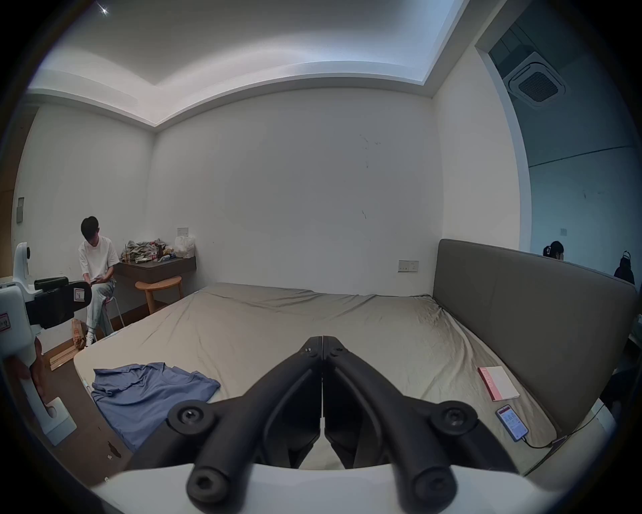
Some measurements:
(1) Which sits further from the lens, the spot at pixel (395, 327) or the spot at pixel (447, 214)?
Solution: The spot at pixel (447, 214) is further away.
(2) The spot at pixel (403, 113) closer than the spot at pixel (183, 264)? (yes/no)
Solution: yes
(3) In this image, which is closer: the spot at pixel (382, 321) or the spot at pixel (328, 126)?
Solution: The spot at pixel (382, 321) is the nearer one.
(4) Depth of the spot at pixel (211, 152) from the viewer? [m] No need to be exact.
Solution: The depth is 1.5 meters.
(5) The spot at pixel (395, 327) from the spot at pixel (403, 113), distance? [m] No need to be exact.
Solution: Just about 1.7 meters.
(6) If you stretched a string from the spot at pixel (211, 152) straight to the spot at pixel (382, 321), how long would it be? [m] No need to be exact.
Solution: Best guess: 2.1 meters.
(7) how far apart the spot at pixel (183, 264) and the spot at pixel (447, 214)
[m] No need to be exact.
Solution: It comes to 2.3 meters.
